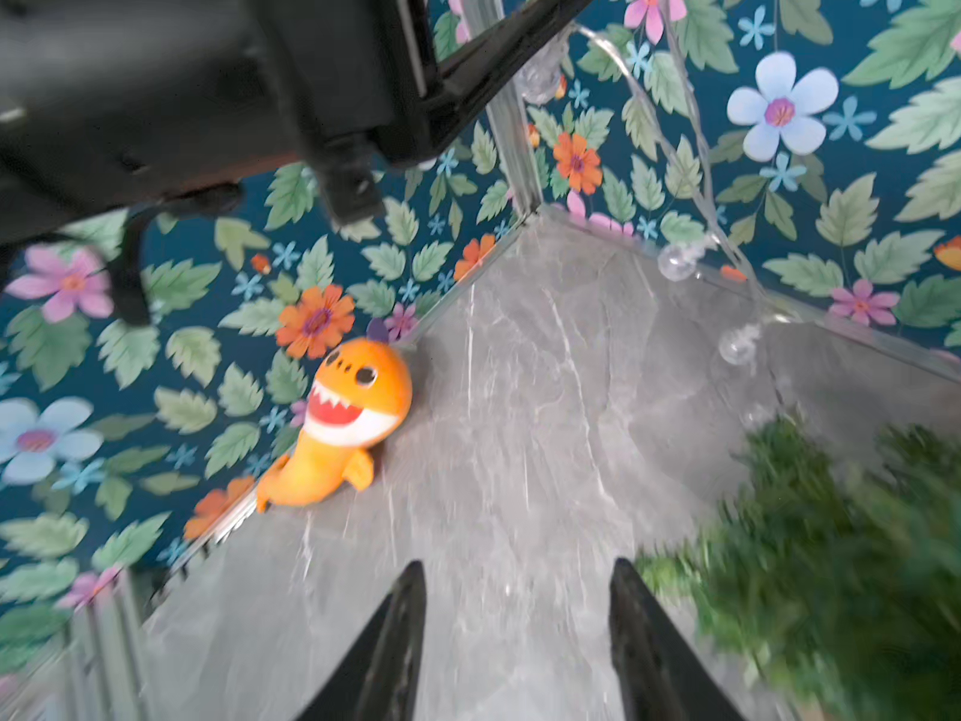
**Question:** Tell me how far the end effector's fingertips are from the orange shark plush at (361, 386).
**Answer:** Around 37.4 centimeters, I'd say.

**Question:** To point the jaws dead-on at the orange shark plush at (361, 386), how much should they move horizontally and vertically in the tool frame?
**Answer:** You'd move 15.9 centimeters to the left and 13.8 centimeters down.

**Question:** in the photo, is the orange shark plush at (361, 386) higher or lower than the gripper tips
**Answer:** The orange shark plush at (361, 386) is higher in the photo.

